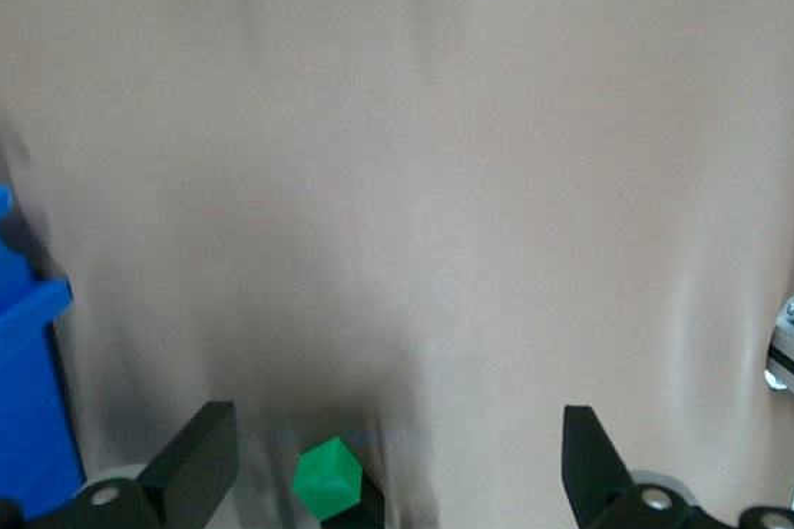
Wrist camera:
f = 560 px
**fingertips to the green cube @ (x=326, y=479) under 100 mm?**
No.

